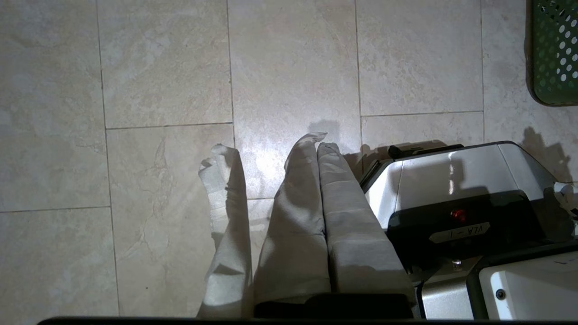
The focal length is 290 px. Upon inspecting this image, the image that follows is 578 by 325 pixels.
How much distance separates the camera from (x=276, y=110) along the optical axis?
2.569 ft

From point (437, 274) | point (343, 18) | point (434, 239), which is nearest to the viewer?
point (437, 274)

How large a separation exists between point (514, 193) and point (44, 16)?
118.7cm

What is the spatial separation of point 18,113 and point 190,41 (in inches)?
20.12

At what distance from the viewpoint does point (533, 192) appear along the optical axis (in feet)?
1.76

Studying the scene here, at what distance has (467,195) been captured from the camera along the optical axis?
0.53m

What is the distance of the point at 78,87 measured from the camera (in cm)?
80.3

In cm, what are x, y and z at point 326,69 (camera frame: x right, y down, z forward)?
(11.2, -25.1, 78.0)

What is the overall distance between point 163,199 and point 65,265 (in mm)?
330

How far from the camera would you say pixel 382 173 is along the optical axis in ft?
1.75

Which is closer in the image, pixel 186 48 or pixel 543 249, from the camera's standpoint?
pixel 543 249

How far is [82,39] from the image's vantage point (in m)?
0.80

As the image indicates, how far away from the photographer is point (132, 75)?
797mm

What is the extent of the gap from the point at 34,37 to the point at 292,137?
74.1 cm

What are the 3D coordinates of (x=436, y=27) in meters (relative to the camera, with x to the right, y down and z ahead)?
(0.406, -0.364, 0.778)

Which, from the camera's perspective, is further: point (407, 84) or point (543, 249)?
point (407, 84)

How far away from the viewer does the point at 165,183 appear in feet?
2.63

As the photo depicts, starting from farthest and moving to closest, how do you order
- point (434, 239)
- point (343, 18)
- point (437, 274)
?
point (343, 18) → point (434, 239) → point (437, 274)

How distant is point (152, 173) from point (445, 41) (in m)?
0.86

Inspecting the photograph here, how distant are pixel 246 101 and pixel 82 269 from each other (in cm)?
64.5

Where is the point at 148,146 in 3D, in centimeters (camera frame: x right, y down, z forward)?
(-36.6, -5.1, 80.1)

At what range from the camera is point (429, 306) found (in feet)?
1.03

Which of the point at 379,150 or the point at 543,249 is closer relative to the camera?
the point at 543,249
